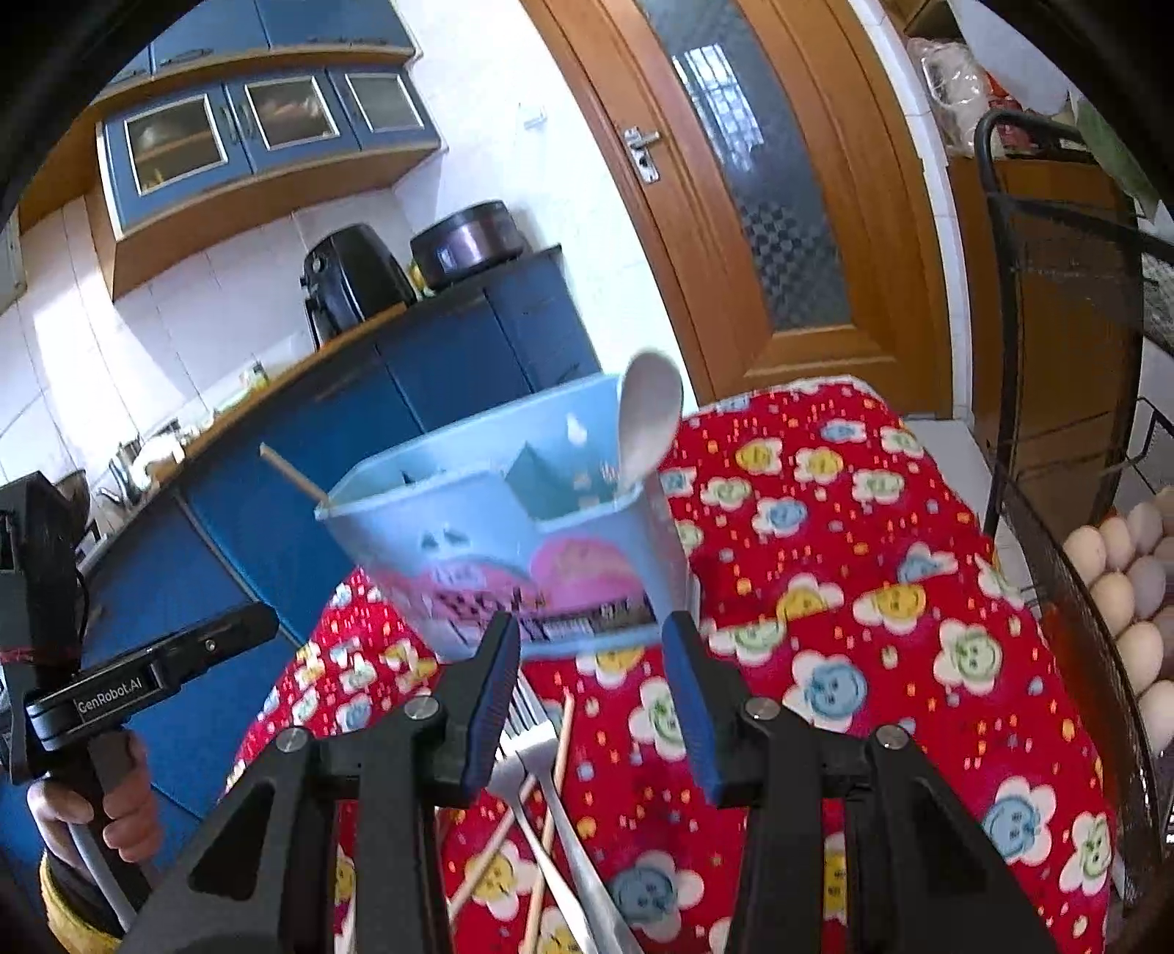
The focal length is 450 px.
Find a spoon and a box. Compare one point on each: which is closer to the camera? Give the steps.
Spoon: pixel (650, 385), depth ≈ 16.4 cm
Box: pixel (495, 511), depth ≈ 19.2 cm
Comparison: 16.4 < 19.2
Closer: spoon
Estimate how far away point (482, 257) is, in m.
1.08
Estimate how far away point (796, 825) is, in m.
0.05
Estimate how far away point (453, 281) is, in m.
1.12
